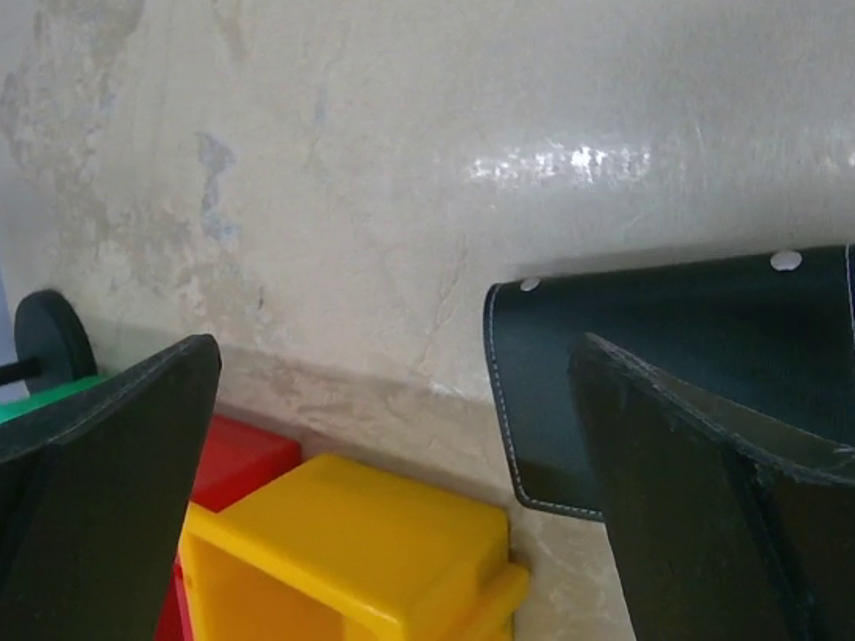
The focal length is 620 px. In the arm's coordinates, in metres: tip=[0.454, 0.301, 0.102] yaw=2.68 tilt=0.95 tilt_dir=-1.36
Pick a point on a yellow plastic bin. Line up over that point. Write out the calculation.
Yellow plastic bin: pixel (346, 551)
Where the gripper would land: (523, 303)
Offset right in the image ≈ -0.043 m
Offset up in the image ≈ -0.088 m
Image right, in the arm's axes = (cos(yaw), sin(yaw)) = (cos(2.68), sin(2.68)) = (-0.895, 0.445)
Image up, in the arm's axes = (-sin(yaw), cos(yaw)) = (-0.445, -0.895)
Move = offset right · image right + offset up · image up = -0.043 · (-0.895, 0.445) + (-0.088) · (-0.445, -0.895) = (0.078, 0.060) m
New position = tip + move = (0.454, 0.301) + (0.078, 0.060) = (0.532, 0.361) m
Distance to move = √(0.078² + 0.060²) = 0.098 m
Lined up already (within 0.02 m)? 0.098 ≥ 0.02, so no
